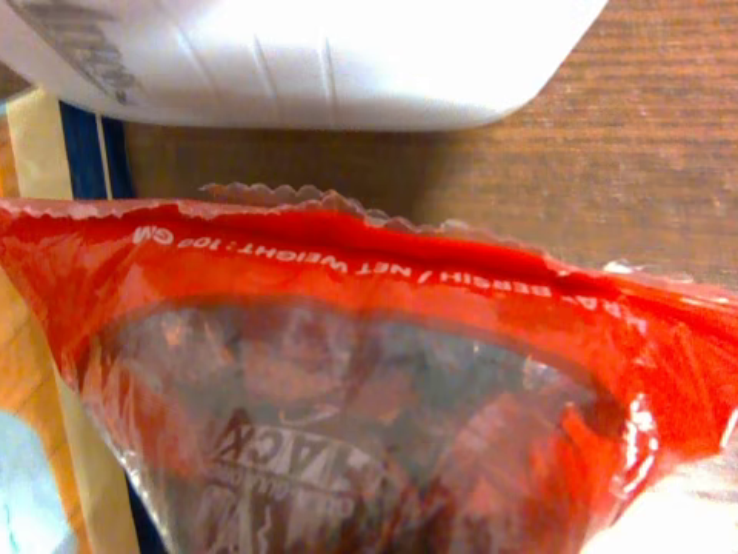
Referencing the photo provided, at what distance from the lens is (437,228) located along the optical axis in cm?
10.4

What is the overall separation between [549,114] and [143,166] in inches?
3.35

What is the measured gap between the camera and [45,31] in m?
0.06

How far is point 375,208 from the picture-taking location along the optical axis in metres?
0.10

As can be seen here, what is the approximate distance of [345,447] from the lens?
0.06 m

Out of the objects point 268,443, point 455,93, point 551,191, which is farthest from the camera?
point 551,191

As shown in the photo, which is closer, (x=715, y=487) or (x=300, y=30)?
(x=300, y=30)

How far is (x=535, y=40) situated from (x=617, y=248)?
54 millimetres

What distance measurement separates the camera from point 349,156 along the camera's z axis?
0.10 m

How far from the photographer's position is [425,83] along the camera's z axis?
0.264 ft

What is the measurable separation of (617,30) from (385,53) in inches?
2.30

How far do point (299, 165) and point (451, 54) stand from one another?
43 mm

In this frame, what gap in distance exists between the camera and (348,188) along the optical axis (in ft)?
0.34

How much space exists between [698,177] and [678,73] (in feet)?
0.07

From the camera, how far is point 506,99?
0.09 m

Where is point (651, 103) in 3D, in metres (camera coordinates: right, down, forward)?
(0.055, -0.034, 0.103)

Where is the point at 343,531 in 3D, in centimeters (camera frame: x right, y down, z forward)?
(-0.3, 2.9, 5.6)

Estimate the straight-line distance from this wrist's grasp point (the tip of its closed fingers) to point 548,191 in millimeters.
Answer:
70

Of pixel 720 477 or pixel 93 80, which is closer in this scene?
pixel 93 80

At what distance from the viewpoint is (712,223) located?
10.6cm

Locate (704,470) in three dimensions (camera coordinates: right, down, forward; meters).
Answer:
(0.070, 0.040, 0.111)

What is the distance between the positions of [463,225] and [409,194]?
13 millimetres

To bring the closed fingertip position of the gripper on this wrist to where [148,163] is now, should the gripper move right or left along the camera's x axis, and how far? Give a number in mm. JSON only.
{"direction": "left", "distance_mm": 38}

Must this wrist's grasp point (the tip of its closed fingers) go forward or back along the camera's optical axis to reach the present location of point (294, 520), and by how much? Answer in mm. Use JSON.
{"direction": "back", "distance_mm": 39}

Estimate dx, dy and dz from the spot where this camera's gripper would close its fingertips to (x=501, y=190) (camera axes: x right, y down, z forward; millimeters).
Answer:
(36, -52, 10)

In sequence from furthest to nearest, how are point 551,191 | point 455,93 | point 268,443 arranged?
point 551,191 > point 455,93 > point 268,443
